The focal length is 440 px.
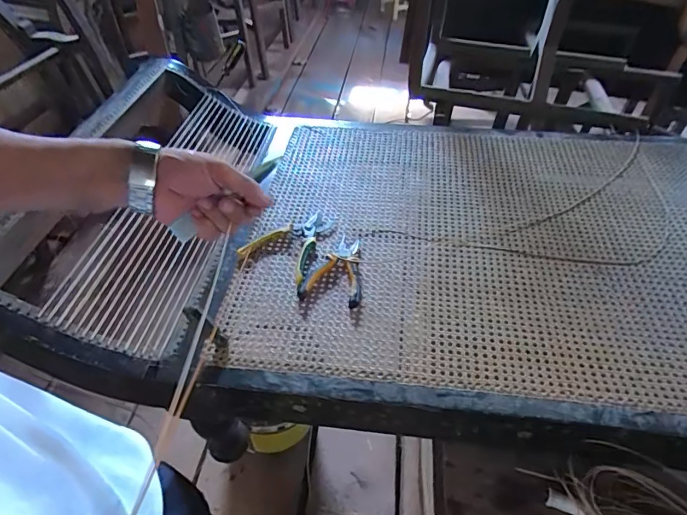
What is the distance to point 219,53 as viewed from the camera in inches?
82.28

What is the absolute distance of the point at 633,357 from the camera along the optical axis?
64.3 cm

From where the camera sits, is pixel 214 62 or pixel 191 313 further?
pixel 214 62

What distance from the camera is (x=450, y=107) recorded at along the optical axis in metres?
1.371

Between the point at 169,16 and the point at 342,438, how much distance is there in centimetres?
194.1

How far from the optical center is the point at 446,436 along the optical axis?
642mm

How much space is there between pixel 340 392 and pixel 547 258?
17.51 inches

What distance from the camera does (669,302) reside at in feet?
2.338

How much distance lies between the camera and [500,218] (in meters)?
0.856

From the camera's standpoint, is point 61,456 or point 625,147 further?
point 625,147

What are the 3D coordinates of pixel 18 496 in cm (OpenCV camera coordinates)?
(-20.9, 15.3, 28.3)

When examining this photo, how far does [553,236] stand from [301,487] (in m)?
0.928

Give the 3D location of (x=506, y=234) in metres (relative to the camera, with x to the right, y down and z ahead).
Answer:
(0.307, -0.043, 0.826)

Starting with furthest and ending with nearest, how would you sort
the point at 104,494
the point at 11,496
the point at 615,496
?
the point at 615,496 > the point at 104,494 > the point at 11,496

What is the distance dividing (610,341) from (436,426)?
29.4 centimetres

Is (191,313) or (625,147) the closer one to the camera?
(191,313)

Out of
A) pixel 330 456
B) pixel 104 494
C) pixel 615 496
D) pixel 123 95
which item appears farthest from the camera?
pixel 330 456

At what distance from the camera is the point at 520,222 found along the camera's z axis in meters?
0.847

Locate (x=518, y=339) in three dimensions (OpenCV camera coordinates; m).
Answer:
(0.265, 0.125, 0.667)

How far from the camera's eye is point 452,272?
0.765 meters

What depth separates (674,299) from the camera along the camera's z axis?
715mm

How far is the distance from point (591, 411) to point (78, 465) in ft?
1.949

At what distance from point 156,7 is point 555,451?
2.381 metres
